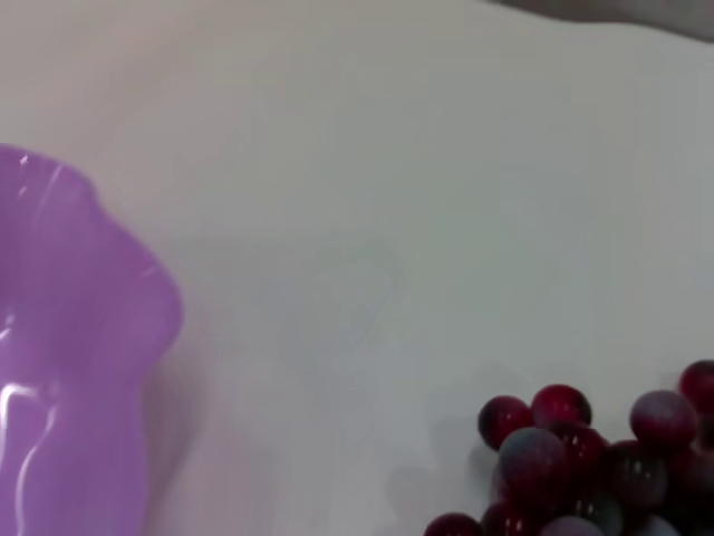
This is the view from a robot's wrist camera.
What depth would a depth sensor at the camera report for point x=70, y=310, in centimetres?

23.1 cm

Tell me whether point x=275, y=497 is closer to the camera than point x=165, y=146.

yes

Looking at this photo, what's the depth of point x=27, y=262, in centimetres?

23.6 cm

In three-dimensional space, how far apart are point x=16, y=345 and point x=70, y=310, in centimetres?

3.1 cm

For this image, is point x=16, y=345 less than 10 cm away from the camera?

no

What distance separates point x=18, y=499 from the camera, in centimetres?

21.4 cm

